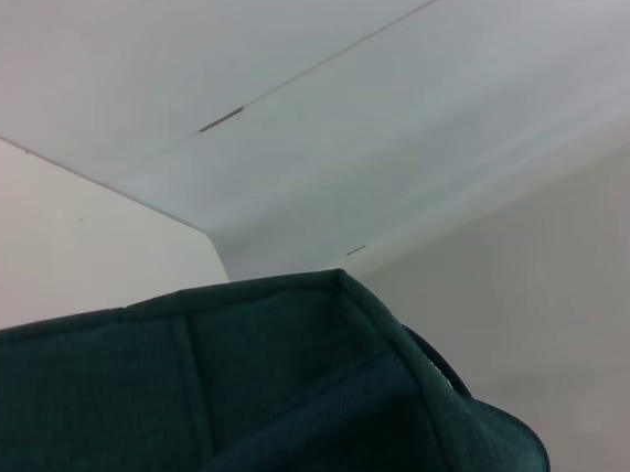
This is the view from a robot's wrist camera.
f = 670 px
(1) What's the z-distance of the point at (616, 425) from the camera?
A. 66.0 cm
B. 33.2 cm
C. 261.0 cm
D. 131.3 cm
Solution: D.
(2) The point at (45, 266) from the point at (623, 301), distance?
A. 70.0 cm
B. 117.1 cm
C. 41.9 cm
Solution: B.
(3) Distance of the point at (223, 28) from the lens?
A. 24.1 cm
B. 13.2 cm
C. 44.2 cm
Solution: C.
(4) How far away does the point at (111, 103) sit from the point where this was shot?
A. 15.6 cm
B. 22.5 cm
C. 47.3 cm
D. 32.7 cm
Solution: C.
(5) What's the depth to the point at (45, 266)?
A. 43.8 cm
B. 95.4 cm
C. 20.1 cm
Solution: A.
